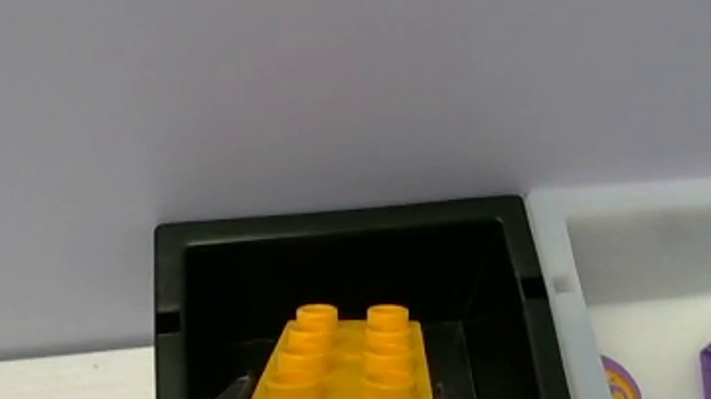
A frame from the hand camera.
(1) Which side of the gripper jaws is the adjacent white plastic bin at [694, 204] on in the image, right or left?
Solution: right
(2) The open black rectangular plastic bin at [340, 228] doesn't move. Which way, right or left, does the adjacent white plastic bin at [694, 204] need to travel in the image to reach it?
Solution: left
